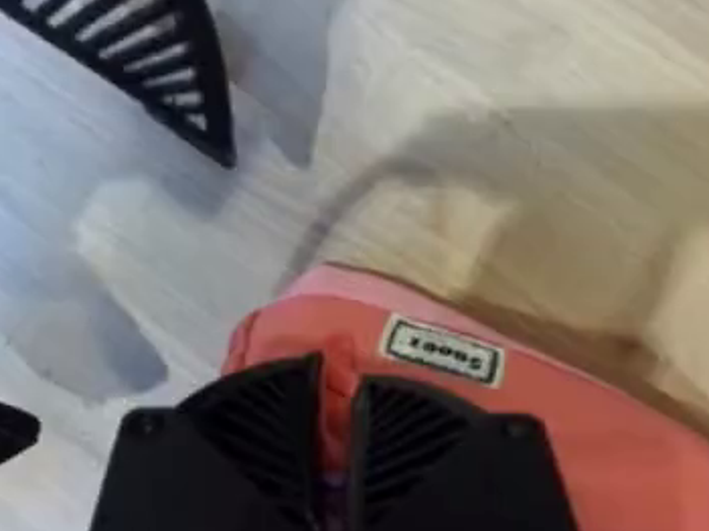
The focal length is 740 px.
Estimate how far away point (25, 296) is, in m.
0.294
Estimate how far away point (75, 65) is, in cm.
27.2
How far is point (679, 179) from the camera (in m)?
0.237
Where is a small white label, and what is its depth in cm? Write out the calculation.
Pixel: (420, 343)
Opposite edges: (383, 333), (501, 370)
Span in pixels = √((501 − 383)² + (370 − 333)²) = 124 px
Physical span ≈ 3.5 cm
Distance from the camera = focal length × physical span / span in pixels = 740 × 3.5 / 124 = 20.9 cm
